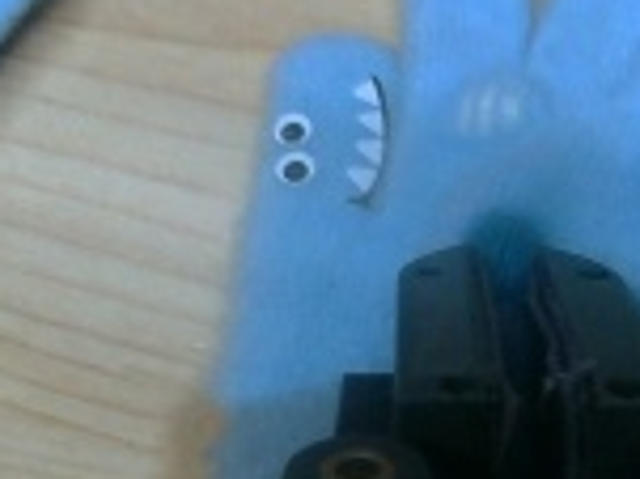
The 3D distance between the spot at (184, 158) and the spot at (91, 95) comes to 2.1 cm.
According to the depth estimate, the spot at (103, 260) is 14.0 cm from the camera.
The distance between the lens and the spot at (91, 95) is 15.5 cm.
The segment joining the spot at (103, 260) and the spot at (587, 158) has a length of 7.1 cm.
